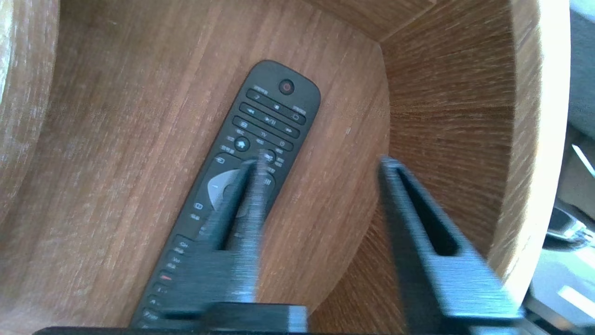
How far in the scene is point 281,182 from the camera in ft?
0.651

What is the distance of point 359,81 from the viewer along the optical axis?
205mm

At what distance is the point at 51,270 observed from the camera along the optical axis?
200mm

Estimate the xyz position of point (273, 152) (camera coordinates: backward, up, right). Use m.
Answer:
(-0.193, 0.011, -0.017)

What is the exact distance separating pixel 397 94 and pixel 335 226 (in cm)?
10.0

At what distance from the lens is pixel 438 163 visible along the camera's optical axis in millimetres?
157

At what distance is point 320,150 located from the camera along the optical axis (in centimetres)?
21.0

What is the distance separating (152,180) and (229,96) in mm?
77

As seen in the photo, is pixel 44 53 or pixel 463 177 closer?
pixel 44 53

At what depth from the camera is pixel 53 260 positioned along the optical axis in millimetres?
199

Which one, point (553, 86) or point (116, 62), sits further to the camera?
point (116, 62)

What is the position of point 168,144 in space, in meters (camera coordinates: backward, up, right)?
(-0.199, 0.017, -0.086)

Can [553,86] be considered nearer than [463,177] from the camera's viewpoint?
Yes

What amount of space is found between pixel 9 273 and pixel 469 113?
0.285 m

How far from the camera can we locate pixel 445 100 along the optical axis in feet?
0.498

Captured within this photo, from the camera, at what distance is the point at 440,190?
0.498 feet

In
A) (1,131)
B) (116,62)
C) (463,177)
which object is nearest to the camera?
(1,131)

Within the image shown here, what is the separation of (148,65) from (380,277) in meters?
0.197

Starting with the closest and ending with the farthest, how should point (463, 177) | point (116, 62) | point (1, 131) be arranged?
point (1, 131)
point (463, 177)
point (116, 62)

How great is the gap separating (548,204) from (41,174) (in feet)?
0.885

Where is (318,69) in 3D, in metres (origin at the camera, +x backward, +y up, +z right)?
(-0.200, 0.067, 0.013)

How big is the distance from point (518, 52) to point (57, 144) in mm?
249

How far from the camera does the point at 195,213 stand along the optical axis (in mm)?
194
